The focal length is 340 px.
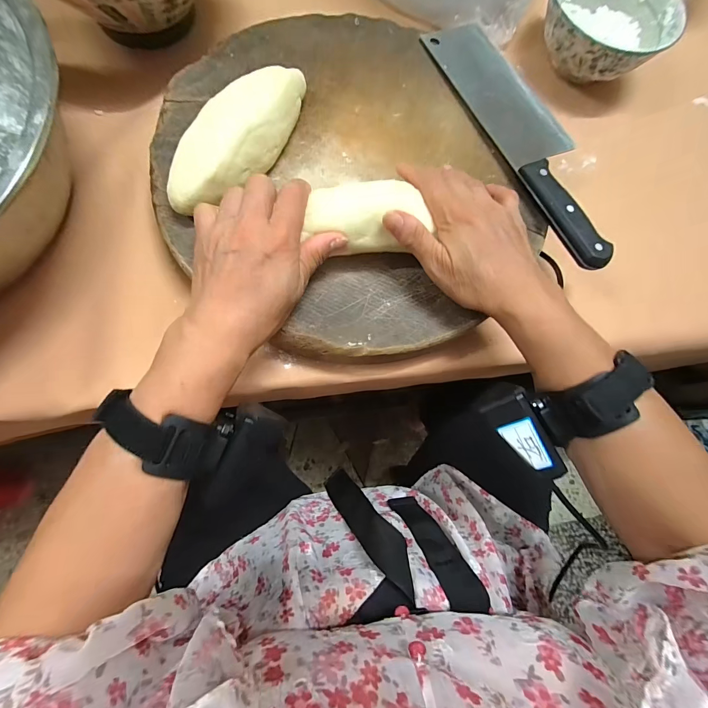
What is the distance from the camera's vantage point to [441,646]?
0.189 m

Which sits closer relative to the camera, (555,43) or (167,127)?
(167,127)

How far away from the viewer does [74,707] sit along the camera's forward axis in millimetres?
147

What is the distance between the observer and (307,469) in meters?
0.952

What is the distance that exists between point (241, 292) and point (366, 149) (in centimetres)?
19.6

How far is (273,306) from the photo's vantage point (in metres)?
0.224

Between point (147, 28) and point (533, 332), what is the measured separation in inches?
18.19

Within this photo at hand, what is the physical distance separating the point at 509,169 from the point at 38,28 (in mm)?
373

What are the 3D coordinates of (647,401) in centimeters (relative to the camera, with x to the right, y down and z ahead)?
(19.6, 3.2, 22.7)

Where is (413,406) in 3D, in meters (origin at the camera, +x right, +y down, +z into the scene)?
(0.154, 0.135, 0.868)

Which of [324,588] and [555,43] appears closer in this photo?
[324,588]

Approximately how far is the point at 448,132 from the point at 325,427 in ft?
2.630

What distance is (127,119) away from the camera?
1.132 ft

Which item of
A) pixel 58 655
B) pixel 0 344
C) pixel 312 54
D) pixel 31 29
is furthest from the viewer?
pixel 312 54

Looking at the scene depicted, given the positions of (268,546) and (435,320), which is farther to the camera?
(268,546)

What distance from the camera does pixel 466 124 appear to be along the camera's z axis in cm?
32.5

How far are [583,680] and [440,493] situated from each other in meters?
0.221

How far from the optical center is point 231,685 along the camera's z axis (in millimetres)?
150

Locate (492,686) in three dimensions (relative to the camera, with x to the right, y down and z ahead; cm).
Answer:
(6.9, 16.6, 16.9)

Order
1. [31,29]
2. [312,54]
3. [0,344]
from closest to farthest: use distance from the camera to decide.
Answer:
1. [31,29]
2. [0,344]
3. [312,54]

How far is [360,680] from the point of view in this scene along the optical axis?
0.556 ft

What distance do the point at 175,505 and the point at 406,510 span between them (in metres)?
0.222

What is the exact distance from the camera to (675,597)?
196 mm
